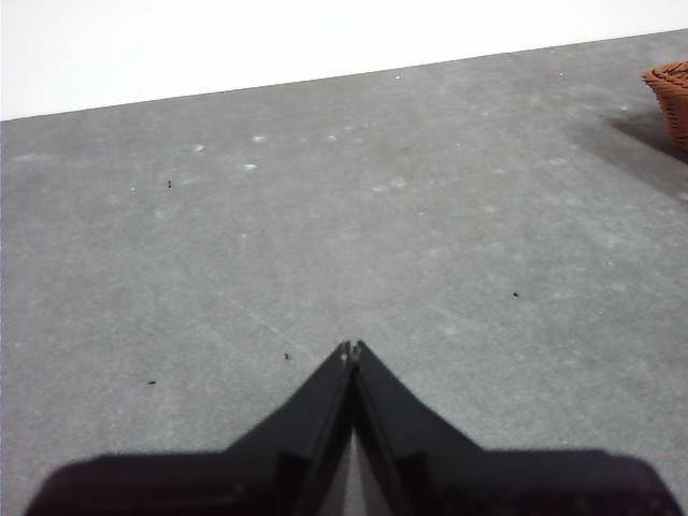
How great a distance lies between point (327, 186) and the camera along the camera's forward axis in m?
0.44

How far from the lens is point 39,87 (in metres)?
0.64

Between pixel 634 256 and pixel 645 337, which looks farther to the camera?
pixel 634 256

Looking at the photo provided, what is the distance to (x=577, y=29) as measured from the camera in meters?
0.81

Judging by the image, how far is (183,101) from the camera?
0.67 m

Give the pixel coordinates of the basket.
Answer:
(672, 90)

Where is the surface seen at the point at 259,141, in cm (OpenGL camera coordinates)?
(-10.2, 13.0, -54.1)

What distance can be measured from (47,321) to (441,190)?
1.018ft

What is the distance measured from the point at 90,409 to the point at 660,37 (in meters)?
0.97

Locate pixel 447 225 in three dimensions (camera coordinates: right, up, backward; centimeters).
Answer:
(7.4, 2.6, -37.9)

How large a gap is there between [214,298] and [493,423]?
0.617 feet

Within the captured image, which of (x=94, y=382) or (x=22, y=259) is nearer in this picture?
(x=94, y=382)

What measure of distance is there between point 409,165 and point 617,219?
0.19 meters

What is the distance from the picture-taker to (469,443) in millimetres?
82

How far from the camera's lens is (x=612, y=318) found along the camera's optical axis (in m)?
0.29

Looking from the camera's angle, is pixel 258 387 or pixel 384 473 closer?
pixel 384 473

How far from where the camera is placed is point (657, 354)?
0.26 metres

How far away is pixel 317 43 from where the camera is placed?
0.71 metres
